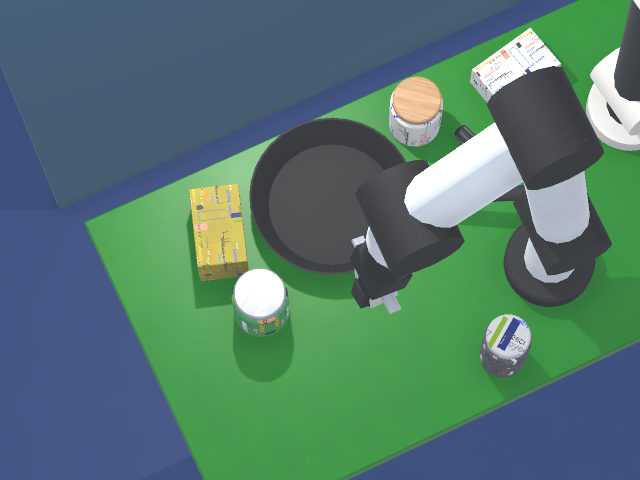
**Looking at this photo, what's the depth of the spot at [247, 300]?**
2.89m

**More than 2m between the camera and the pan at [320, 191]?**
Yes

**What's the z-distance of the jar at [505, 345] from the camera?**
2.85m

